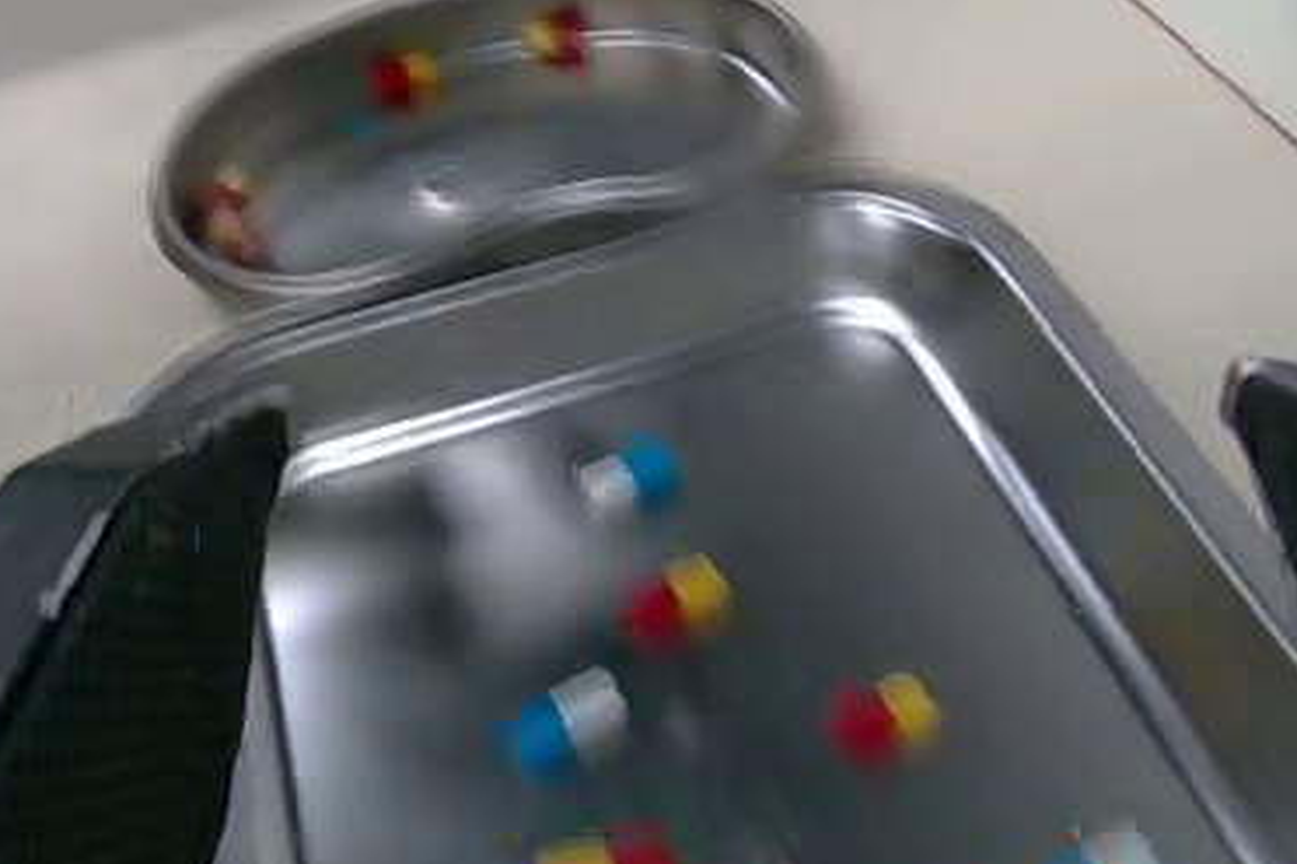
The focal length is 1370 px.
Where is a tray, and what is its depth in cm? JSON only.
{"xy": [690, 99], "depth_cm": 39.0}
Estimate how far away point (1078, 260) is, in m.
0.330
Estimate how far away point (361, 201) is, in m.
0.373
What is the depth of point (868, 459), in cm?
29.6
